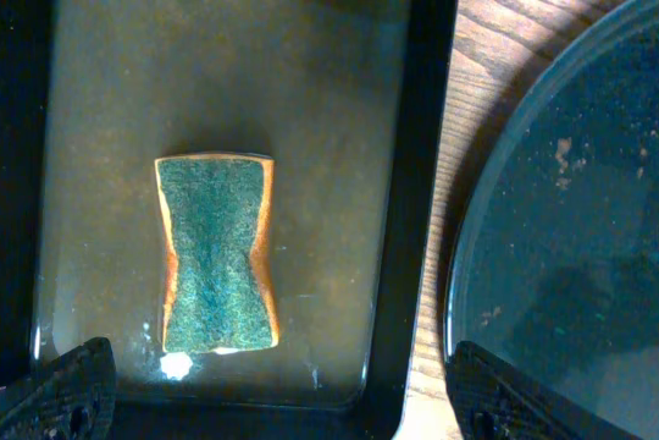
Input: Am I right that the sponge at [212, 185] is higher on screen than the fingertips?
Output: Yes
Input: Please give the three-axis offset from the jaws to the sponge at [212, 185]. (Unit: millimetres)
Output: Left 29 millimetres, up 10 millimetres, forward 91 millimetres
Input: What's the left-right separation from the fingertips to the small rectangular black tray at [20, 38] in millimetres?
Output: Left 110 millimetres
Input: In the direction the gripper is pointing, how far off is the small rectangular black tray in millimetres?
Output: About 112 millimetres
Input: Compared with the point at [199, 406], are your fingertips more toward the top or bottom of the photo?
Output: Top
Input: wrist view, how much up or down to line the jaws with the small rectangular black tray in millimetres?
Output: Up 68 millimetres
